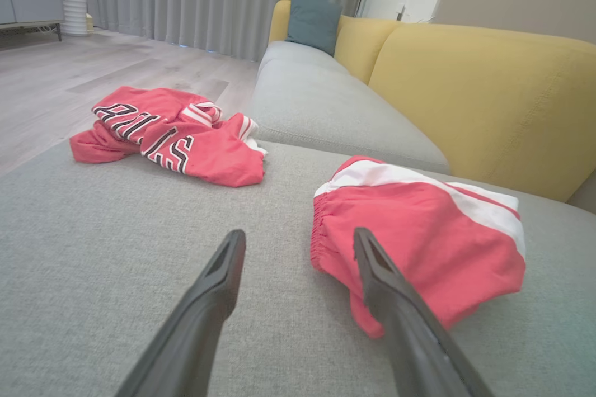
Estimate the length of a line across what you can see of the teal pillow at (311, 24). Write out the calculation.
Actual size ≈ 43.6 cm
Opposite edges: (289, 21), (336, 29)
Size in the image = sqrt((336 - 289)^2 + (29 - 21)^2) = 48 px
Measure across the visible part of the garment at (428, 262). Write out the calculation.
Actual size ≈ 16.9 cm
Opposite edges: (313, 232), (520, 287)
Size in the image = sqrt((520 - 313)^2 + (287 - 232)^2) = 214 px
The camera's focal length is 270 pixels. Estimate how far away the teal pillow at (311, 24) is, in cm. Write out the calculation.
Depth = focal length * actual size / size in the image = 270 * 43.6 / 48 = 245.2 cm
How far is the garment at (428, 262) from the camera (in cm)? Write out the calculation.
Depth = focal length * actual size / size in the image = 270 * 16.9 / 214 = 21.3 cm
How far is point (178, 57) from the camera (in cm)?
265.2
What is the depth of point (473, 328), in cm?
22.5
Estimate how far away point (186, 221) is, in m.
0.253
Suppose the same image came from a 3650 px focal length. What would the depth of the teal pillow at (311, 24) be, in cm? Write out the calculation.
Depth = focal length * actual size / size in the image = 3650 * 43.6 / 48 = 3315.4 cm
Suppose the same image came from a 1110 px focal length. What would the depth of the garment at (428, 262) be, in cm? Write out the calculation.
Depth = focal length * actual size / size in the image = 1110 * 16.9 / 214 = 87.7 cm
